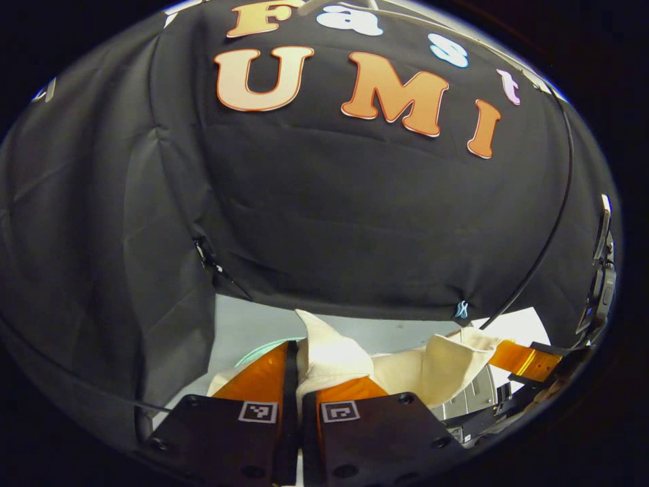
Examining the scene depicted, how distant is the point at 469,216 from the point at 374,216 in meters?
0.477

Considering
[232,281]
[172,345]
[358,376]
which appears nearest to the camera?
[358,376]

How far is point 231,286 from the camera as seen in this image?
108.1cm

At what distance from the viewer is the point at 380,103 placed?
55.3 centimetres

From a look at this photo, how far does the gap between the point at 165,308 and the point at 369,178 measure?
1.000m

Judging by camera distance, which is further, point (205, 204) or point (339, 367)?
point (205, 204)

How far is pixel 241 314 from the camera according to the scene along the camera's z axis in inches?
43.23

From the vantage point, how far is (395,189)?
0.752m

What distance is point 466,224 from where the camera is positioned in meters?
0.854

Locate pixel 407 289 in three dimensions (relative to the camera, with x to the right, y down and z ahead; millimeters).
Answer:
(466, 280, 1109)

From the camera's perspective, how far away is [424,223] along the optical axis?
84.7 centimetres

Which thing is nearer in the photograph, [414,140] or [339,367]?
[339,367]

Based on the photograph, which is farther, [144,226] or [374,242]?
[374,242]

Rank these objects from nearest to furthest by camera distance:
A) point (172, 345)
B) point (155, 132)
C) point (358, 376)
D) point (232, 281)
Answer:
point (358, 376) → point (155, 132) → point (172, 345) → point (232, 281)

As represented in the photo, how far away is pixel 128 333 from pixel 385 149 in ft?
3.887

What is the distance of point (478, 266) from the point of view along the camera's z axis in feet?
3.408

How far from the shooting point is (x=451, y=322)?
1.285 m

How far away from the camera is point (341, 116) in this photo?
0.586m

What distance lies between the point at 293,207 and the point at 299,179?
0.129 m

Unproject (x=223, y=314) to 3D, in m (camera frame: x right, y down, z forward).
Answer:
(-0.561, 0.456, 1.063)

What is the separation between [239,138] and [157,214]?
44.8 centimetres

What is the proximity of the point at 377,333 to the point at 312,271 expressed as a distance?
625mm

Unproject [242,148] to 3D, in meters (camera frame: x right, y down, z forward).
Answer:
(-0.272, -0.374, 0.638)
